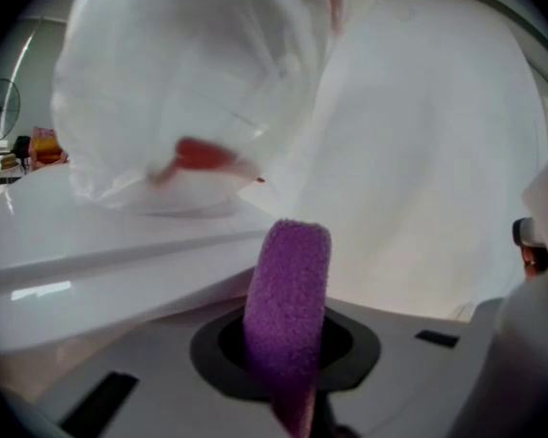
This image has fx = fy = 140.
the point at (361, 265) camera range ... 372 millimeters
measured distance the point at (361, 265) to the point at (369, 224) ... 125 millimeters
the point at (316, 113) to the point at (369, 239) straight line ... 436 millimeters
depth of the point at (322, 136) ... 409 millimeters
